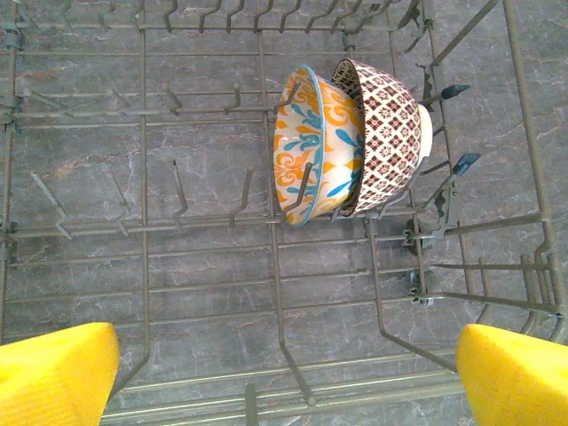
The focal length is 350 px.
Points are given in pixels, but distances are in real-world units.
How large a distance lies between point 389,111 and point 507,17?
0.099 metres

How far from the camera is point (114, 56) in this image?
1.141 feet

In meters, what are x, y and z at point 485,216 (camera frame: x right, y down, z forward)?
(0.211, 0.007, 0.369)

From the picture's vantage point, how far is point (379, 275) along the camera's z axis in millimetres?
343

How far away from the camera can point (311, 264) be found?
0.337 m

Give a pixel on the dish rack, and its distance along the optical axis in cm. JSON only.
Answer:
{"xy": [142, 222], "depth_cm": 31.9}

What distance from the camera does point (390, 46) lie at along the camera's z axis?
386 millimetres

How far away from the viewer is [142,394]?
298 millimetres

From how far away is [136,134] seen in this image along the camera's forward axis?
33.8 centimetres

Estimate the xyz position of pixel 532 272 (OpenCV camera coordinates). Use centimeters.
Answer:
(15.2, 3.9, 21.4)

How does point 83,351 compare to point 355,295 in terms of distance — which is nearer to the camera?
point 83,351

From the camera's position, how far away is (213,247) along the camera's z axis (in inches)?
12.90

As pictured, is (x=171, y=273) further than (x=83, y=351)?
Yes

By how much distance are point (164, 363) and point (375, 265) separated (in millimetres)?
215

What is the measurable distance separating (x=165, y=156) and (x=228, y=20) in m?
0.164

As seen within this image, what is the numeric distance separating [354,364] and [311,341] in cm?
4.7

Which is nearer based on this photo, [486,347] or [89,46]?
[486,347]

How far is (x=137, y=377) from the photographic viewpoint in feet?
0.985
